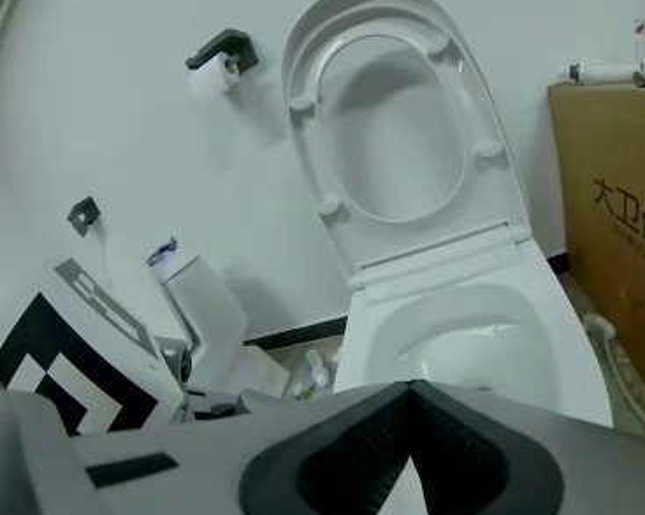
Question: Checking: how far is the surface at column 401, row 310 from my camera right now in cm? Round it. Say it as you would aloud.
Answer: forty-six centimetres

Question: Where along the depth axis is the bowl located at column 452, row 326, counting from the camera in cm? Round it. Say it as you would aloud.
Answer: forty-seven centimetres

Question: What's nearer the camera in this picture, the surface at column 642, row 167 or the surface at column 566, row 132?
Answer: the surface at column 642, row 167

